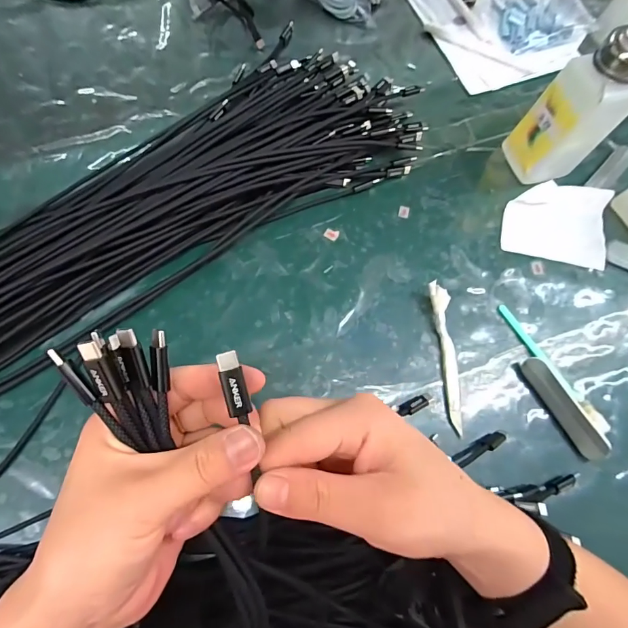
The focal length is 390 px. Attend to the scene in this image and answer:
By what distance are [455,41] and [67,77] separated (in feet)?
1.43

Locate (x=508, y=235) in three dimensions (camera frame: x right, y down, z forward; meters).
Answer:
(0.181, -0.074, 0.379)

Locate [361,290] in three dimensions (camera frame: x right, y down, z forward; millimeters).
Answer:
(41, -21, 348)

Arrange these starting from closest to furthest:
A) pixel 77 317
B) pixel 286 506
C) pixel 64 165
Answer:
1. pixel 286 506
2. pixel 77 317
3. pixel 64 165

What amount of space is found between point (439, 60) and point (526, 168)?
17.2cm

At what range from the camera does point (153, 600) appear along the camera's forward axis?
163 mm

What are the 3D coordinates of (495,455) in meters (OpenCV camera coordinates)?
(0.139, 0.109, 0.314)

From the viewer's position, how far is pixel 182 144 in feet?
1.20

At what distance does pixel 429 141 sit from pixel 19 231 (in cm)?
39.6

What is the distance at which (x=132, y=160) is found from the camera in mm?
359

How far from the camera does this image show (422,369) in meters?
0.33

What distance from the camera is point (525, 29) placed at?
0.46m

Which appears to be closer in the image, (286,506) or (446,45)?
(286,506)

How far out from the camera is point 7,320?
293 mm

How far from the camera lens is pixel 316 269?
35.2cm

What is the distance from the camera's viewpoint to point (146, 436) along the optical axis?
0.536ft

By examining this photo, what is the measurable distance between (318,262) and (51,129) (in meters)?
0.31

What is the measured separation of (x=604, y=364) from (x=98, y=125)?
0.53 meters

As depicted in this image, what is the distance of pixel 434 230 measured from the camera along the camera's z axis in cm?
37.5

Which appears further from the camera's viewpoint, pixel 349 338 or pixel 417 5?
pixel 417 5

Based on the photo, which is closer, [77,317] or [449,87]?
[77,317]

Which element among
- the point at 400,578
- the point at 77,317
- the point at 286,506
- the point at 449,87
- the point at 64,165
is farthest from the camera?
the point at 449,87

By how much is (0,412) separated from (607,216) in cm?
56.1
